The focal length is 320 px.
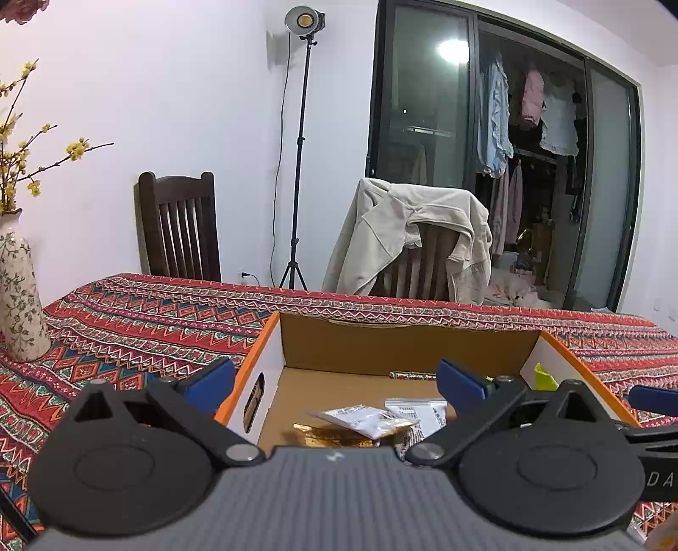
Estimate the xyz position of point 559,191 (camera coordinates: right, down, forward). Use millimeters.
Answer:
(2723, -1098, 3050)

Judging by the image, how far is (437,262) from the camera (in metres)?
1.12

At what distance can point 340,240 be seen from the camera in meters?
1.15

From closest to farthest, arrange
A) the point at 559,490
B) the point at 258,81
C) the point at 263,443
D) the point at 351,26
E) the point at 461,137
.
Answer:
the point at 559,490
the point at 263,443
the point at 258,81
the point at 351,26
the point at 461,137

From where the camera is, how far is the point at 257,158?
1.42 meters

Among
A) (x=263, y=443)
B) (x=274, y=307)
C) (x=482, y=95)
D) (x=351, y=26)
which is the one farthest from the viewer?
(x=482, y=95)

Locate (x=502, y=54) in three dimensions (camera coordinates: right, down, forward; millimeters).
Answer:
(1404, -1913, 1880)

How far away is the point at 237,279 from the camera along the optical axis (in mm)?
1400

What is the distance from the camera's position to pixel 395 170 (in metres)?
1.88

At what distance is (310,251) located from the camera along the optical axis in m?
1.80

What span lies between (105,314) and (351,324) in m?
0.40

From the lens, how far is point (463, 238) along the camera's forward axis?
1.05 meters

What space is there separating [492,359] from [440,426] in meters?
0.14

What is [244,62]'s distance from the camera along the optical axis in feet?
3.68

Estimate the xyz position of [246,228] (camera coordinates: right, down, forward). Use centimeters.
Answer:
(-41.4, -24.6, 141.5)

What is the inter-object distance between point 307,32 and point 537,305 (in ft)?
8.94

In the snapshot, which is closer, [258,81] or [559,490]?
[559,490]

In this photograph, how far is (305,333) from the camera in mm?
342

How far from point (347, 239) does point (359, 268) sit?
0.413 ft

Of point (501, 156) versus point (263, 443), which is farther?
point (501, 156)

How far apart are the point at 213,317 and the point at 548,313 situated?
652 millimetres

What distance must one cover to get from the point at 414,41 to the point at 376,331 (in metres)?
2.07

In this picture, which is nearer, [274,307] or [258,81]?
[274,307]
